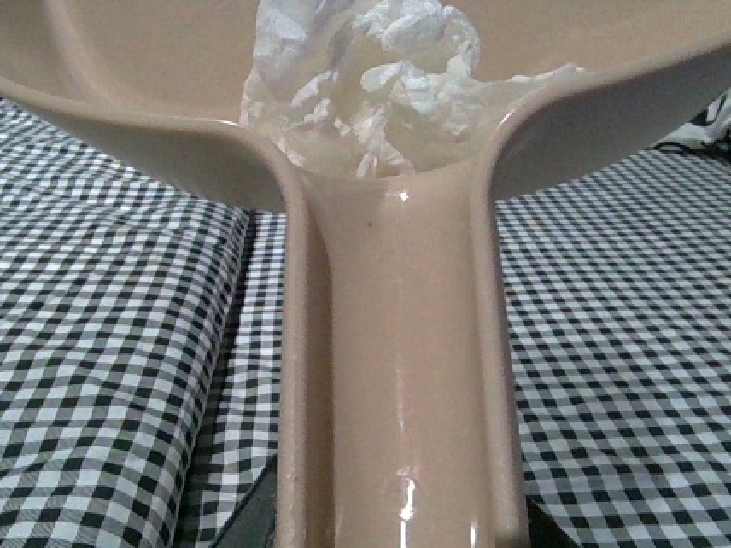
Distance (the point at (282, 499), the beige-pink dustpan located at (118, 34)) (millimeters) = 162
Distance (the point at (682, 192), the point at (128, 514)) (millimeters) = 892
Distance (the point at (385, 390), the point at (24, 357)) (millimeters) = 424
